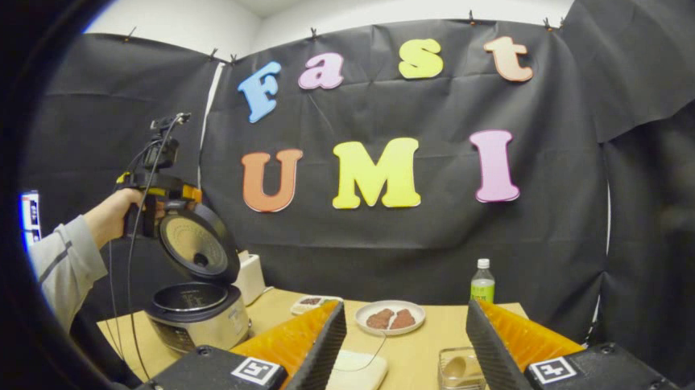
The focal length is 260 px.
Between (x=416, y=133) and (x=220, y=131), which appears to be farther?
(x=220, y=131)

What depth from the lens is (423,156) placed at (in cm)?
98.1

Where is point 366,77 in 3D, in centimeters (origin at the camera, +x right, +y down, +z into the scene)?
(6.2, -59.7, 105.5)

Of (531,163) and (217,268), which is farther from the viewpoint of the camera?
(531,163)

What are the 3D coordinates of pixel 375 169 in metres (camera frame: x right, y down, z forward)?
(0.112, -0.118, 1.038)

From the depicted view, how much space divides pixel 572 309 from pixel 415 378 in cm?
82.6

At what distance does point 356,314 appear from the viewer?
0.69 m

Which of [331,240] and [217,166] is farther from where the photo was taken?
[217,166]

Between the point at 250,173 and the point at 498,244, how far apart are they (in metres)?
1.12

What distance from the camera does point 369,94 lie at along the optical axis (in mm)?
1051

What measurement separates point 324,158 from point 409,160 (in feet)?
1.17

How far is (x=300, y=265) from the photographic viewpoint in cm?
107.5

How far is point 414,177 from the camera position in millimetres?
986

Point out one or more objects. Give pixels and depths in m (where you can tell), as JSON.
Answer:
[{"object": "flat cream tray", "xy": [354, 375], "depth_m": 0.356}, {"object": "green plastic bottle", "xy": [482, 283], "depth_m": 0.550}, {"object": "small clear chopstick holder", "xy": [460, 378]}, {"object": "silver rice cooker", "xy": [197, 315], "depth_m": 0.410}]

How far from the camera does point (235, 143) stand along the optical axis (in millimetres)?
1212

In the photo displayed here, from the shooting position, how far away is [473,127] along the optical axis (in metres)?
0.91

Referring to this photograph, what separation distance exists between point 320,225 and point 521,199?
812 mm

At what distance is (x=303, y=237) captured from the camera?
1083mm
